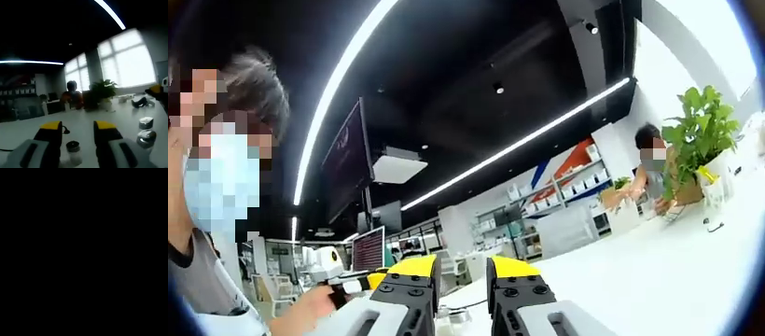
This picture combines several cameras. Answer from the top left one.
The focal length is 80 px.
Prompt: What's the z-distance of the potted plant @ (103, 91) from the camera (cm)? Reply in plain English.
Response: About 99.5 centimeters from the camera.

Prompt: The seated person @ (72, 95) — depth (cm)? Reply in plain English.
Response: The seated person @ (72, 95) sits about 132.9 centimeters away.

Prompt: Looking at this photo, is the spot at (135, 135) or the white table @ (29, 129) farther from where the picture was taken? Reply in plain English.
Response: The farther one is the white table @ (29, 129).

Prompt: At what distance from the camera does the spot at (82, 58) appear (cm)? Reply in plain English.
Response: 376.3 centimeters from the camera.

